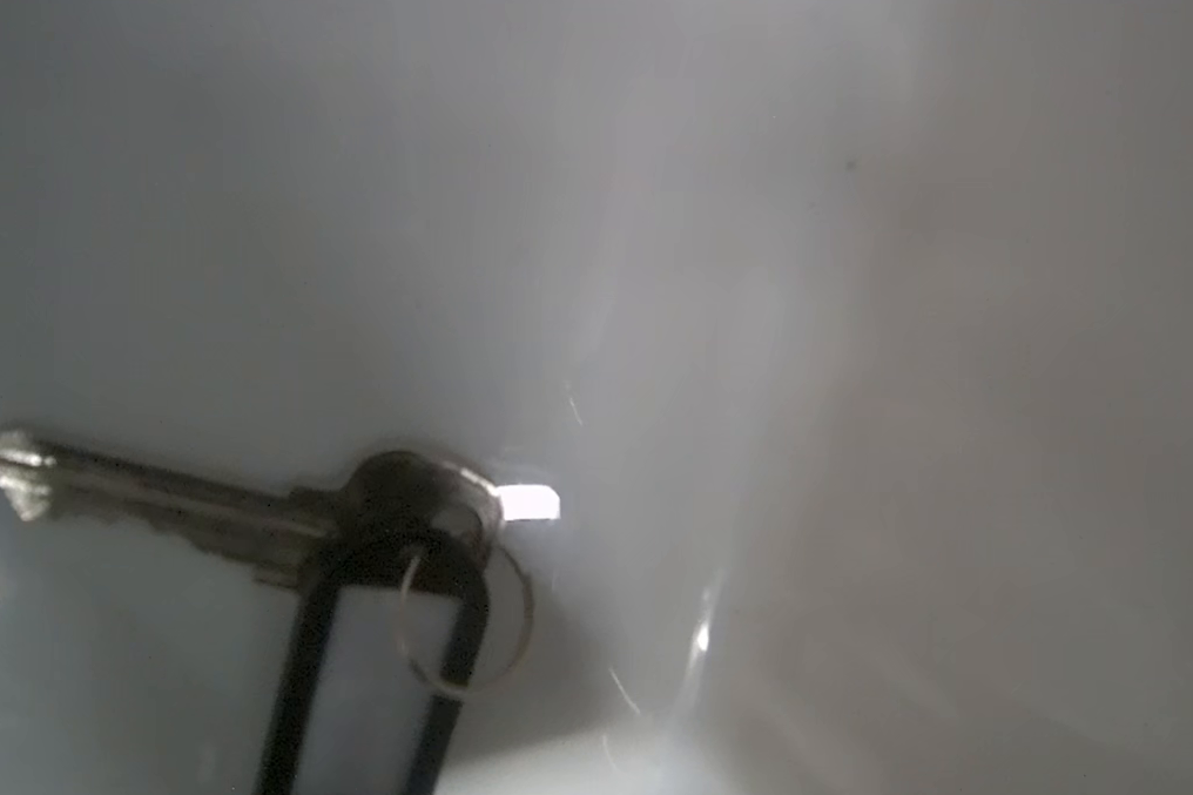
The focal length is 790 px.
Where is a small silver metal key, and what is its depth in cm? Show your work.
Pixel: (405, 487)
Edges: (9, 499), (498, 528)
Apparent span = √((498 − 9)² + (528 − 499)²) = 490 px
True span ≈ 5.0 cm
Distance from the camera = focal length × true span / apparent span = 790 × 5.0 / 490 = 8.1 cm
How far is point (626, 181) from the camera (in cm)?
8.4
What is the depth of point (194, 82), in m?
0.07
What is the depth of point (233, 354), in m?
0.08
